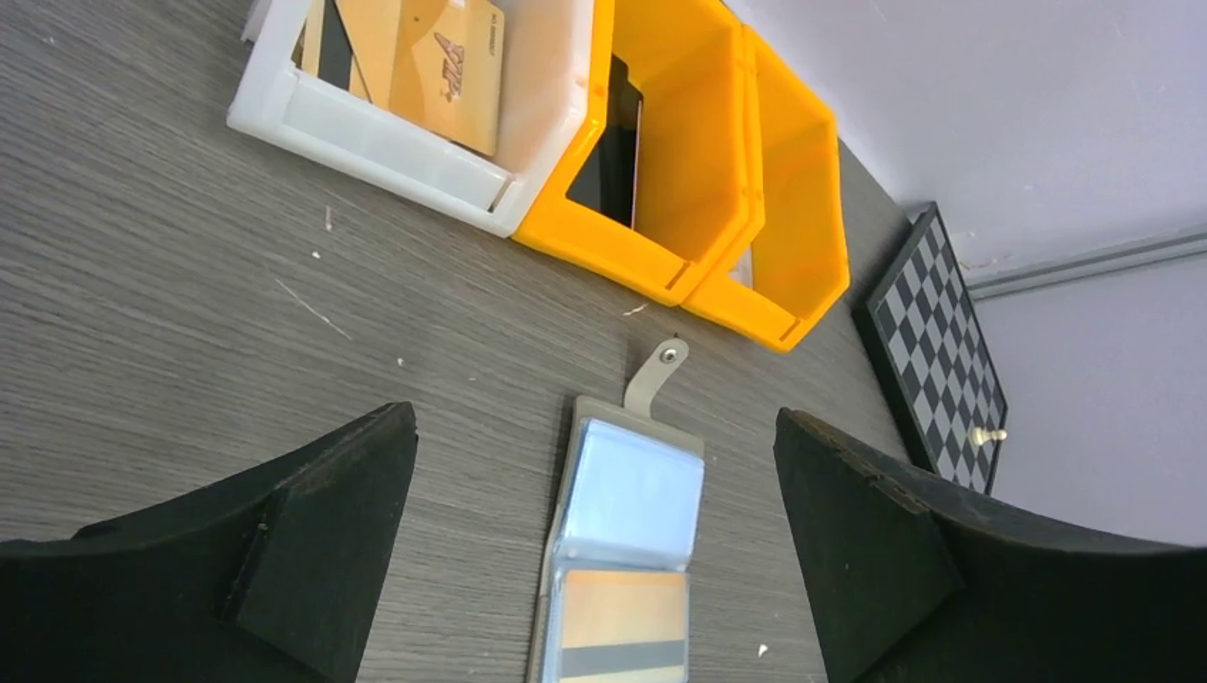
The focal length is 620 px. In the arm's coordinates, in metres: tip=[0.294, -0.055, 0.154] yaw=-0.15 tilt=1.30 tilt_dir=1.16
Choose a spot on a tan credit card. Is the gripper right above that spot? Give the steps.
Tan credit card: at (450, 29)
Spot straight below the gripper: (354, 469)
Error right in the picture ≈ 0.005 m
Error up in the picture ≈ 0.203 m
Picture right, in the arm's axes = (cos(yaw), sin(yaw)) = (cos(-0.15), sin(-0.15)) = (0.989, -0.149)
Picture up, in the arm's axes = (-sin(yaw), cos(yaw)) = (0.149, 0.989)
Move = error right * picture right + error up * picture up = 0.005 * (0.989, -0.149) + 0.203 * (0.149, 0.989) = (0.035, 0.200) m
Goal = tip + move = (0.294, -0.055) + (0.035, 0.200) = (0.329, 0.145) m
Distance to move = sqrt(0.035^2 + 0.200^2) = 0.203 m
Lined up (within 0.02 m)? 0.203 >= 0.02, so no
